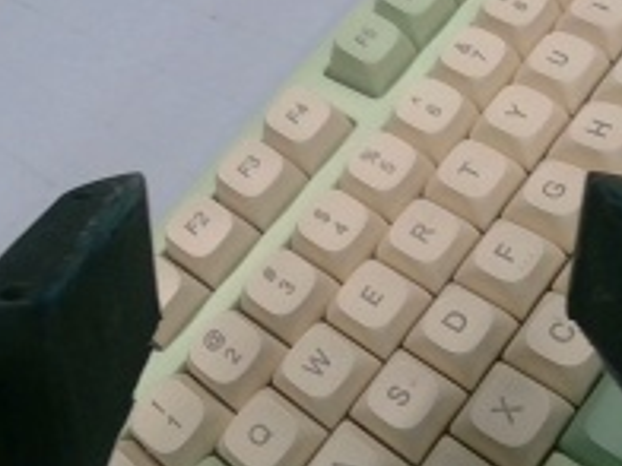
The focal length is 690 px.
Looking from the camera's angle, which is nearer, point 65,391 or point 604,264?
point 65,391

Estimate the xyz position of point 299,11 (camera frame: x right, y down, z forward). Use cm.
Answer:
(-0.4, -8.2, 26.0)

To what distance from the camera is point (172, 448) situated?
142 mm

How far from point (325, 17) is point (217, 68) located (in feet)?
0.14

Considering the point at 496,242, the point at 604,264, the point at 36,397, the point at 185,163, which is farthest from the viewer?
the point at 185,163

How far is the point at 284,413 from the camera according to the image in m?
0.14

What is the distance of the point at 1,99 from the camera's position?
29.3cm

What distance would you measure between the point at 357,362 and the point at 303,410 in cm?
1.6

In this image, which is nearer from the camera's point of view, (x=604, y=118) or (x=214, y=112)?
(x=604, y=118)

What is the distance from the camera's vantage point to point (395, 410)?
135 mm

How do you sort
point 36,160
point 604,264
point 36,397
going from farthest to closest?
point 36,160 > point 604,264 > point 36,397

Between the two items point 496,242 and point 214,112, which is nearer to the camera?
point 496,242

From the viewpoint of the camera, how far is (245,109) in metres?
0.24

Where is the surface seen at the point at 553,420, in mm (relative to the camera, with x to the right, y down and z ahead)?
(46, 35, 127)

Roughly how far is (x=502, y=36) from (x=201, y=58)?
127 mm

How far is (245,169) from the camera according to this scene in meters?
0.17

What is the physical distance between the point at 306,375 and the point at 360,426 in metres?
0.01

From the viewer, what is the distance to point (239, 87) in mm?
249

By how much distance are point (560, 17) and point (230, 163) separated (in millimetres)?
92

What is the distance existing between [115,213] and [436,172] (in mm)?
86

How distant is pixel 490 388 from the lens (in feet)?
0.43

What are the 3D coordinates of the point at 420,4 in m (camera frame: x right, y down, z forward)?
(0.029, -0.060, 0.185)

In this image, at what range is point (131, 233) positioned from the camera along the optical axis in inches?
3.88
